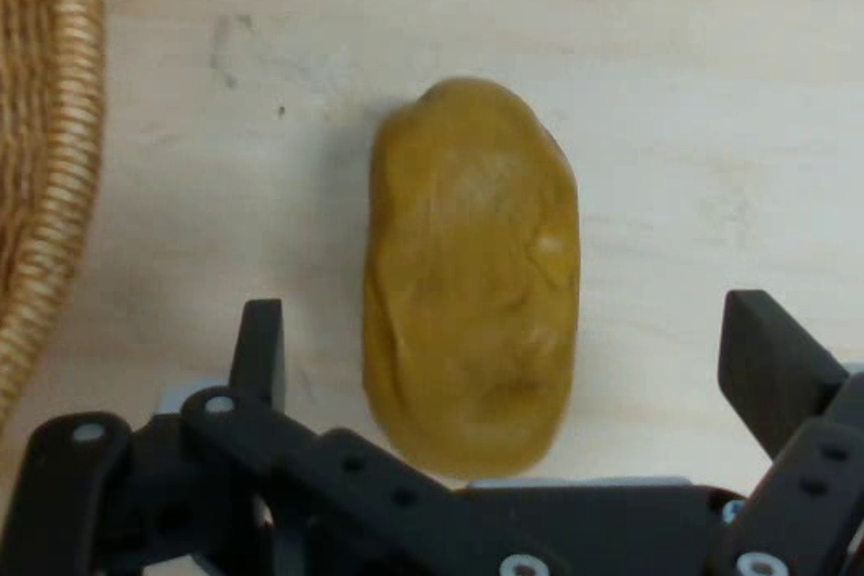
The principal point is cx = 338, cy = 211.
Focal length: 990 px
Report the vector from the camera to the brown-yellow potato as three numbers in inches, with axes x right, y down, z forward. (1.2, 0.6, 8.7)
